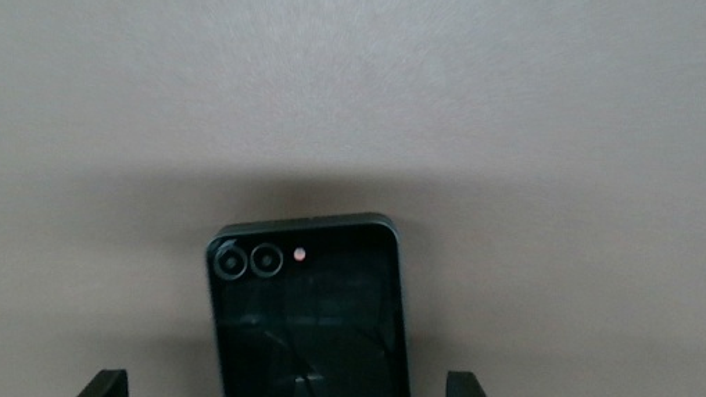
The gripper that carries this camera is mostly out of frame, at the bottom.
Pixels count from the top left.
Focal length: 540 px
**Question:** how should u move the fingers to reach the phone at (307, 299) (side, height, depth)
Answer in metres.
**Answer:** 0.005 meters right, 0.019 meters up, 0.026 meters forward

